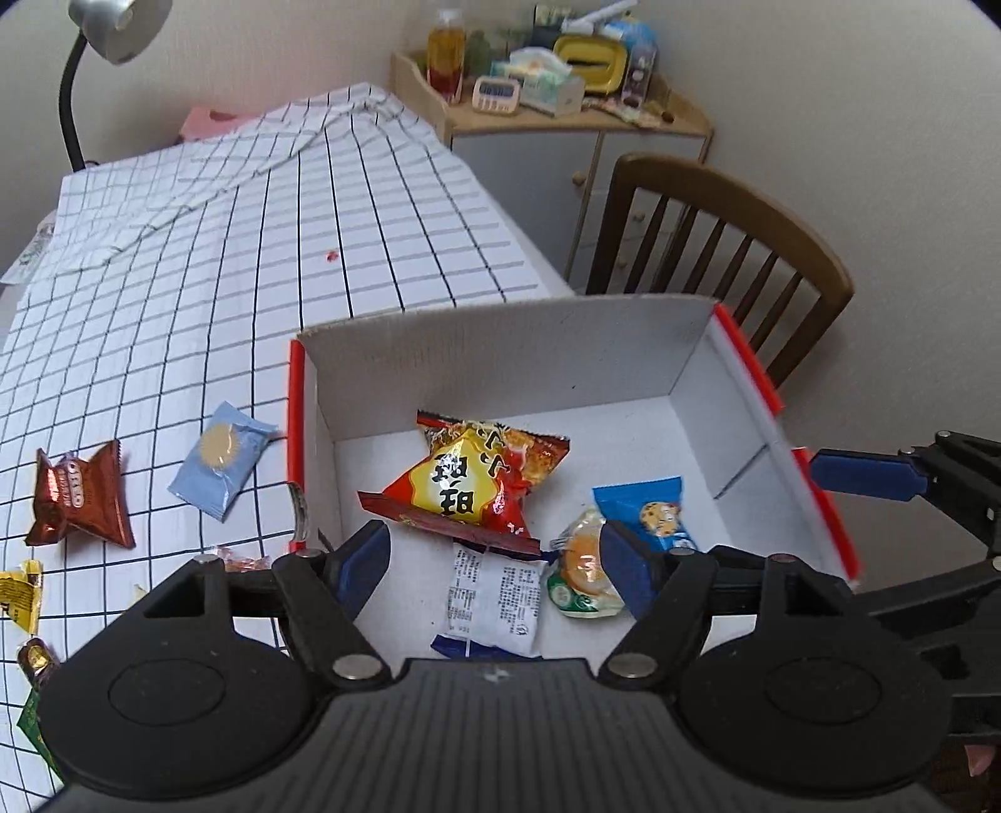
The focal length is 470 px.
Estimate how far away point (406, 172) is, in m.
0.576
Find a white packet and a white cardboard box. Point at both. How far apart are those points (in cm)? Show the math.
White packet: at (495, 591), depth ~ 26.2 cm
White cardboard box: at (655, 388), depth ~ 36.7 cm
Difference in the image plane ~ 18.1 cm
Depth difference = 36.7 - 26.2 = 10.5 cm
Straight-line distance = sqrt(difference in the image plane**2 + depth difference**2) = sqrt(18.1**2 + 10.5**2) = 20.9 cm
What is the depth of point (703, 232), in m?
0.785
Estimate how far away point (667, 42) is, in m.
0.784
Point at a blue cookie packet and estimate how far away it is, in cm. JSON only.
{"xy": [213, 473], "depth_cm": 29.6}
